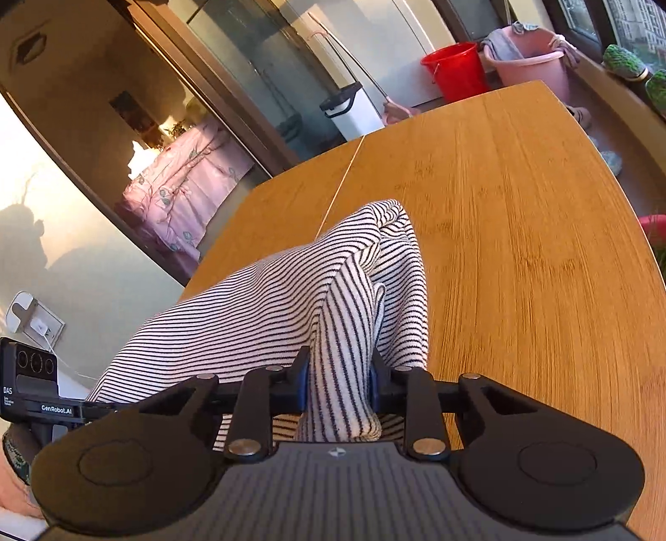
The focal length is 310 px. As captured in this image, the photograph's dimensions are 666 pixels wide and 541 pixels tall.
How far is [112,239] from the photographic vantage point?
27.58 inches

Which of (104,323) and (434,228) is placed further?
(104,323)

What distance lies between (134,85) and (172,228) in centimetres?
309.4

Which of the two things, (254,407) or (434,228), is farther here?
(434,228)

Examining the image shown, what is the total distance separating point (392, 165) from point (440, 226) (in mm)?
135

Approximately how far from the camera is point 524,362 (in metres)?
0.123

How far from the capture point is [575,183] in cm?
16.3

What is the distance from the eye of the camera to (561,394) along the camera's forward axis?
10.2cm

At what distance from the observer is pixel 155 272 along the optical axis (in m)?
0.797

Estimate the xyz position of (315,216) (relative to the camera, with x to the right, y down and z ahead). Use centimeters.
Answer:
(-2.0, -6.1, 34.7)

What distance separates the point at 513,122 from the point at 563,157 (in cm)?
8.8

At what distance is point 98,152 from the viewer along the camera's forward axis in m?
2.662

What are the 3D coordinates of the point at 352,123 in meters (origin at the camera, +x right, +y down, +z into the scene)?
(0.096, -0.742, 1.460)

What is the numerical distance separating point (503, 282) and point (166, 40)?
1.530 metres

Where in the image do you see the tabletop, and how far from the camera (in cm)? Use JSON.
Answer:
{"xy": [521, 231], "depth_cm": 17.0}

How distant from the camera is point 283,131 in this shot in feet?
5.438

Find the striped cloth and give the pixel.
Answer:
[258,307]

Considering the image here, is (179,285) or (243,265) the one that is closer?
(243,265)

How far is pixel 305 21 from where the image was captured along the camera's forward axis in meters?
1.493
